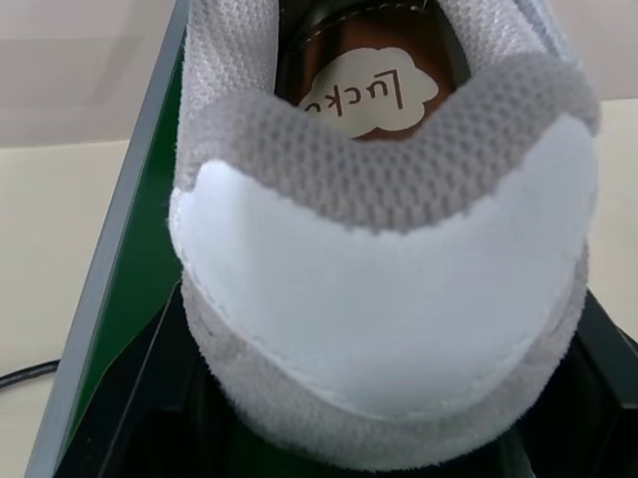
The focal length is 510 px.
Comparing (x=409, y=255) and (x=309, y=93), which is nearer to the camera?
(x=409, y=255)

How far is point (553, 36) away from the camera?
6.4 centimetres

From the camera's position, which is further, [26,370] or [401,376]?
[26,370]

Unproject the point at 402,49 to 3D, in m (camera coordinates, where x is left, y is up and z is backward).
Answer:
(-0.015, 0.034, -0.090)

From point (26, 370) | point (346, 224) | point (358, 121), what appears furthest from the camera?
point (26, 370)

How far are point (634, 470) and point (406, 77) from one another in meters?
0.07

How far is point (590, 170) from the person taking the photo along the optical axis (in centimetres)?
5.7

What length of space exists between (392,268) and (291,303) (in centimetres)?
1.1

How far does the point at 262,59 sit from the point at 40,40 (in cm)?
27.2

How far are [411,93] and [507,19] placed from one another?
25 mm

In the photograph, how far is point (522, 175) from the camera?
2.06 inches

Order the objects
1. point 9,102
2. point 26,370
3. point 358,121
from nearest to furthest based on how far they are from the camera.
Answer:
1. point 358,121
2. point 26,370
3. point 9,102

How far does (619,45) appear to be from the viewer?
0.713ft

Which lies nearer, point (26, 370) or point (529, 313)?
point (529, 313)

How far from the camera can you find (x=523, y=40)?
6.3 centimetres

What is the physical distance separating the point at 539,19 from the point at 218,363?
59 mm

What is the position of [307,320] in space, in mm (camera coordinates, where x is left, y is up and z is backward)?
(1, -8, -53)

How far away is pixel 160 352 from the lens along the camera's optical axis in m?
0.07

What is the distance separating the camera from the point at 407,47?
0.296 ft

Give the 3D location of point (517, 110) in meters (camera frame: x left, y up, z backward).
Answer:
(-0.021, 0.014, -0.054)

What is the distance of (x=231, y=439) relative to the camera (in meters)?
0.07

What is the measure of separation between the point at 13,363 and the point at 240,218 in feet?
0.53

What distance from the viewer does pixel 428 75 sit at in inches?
3.45
